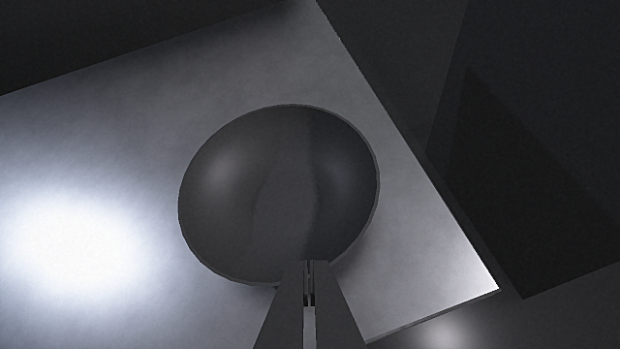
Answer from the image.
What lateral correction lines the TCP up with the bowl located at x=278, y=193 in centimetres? Left by 3.2 centimeters
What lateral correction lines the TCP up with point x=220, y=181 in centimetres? Left by 9.7 centimeters
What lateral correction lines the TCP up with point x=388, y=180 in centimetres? Right by 9.0 centimeters
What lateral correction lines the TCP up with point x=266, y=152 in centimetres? Left by 4.7 centimeters
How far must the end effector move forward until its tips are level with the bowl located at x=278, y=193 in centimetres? 21.1 centimeters
